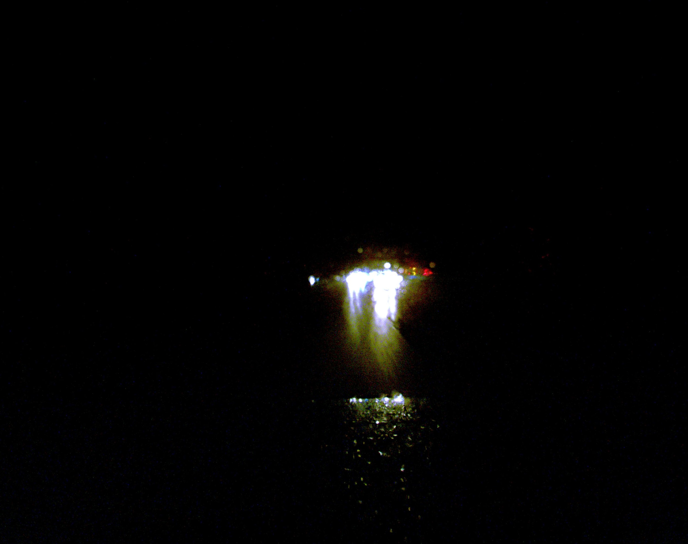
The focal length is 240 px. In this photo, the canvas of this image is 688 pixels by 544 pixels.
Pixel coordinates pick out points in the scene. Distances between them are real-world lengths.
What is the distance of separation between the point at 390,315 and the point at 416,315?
977mm

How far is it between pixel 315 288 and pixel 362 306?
617 inches

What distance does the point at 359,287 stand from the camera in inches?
1075

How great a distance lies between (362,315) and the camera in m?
9.41

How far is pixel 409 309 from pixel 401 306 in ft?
3.53

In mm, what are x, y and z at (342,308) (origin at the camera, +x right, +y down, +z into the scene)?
(-127, 1601, 11353)

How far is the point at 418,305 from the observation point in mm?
11856

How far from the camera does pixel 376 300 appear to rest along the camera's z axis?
1461 cm

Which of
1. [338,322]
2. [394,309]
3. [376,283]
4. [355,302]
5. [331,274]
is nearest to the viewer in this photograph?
[338,322]

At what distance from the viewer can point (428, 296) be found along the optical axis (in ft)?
52.4

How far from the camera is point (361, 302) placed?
523 inches

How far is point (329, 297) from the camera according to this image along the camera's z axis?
54.0 feet

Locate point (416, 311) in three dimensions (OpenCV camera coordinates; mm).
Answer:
(2944, 1522, 10022)

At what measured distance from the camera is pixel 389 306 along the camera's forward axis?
38.3 feet

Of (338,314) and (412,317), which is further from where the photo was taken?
(338,314)

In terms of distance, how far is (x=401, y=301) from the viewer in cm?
1343

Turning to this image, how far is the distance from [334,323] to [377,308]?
354 cm

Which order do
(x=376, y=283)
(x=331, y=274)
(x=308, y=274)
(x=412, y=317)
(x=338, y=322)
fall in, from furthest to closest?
(x=331, y=274), (x=308, y=274), (x=376, y=283), (x=412, y=317), (x=338, y=322)

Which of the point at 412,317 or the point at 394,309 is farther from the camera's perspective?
the point at 394,309

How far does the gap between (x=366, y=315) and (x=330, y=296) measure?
7661mm

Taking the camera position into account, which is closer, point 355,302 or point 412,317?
point 412,317

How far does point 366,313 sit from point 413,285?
62.0ft

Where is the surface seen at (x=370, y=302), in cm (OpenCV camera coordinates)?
(139, 155, 1364)
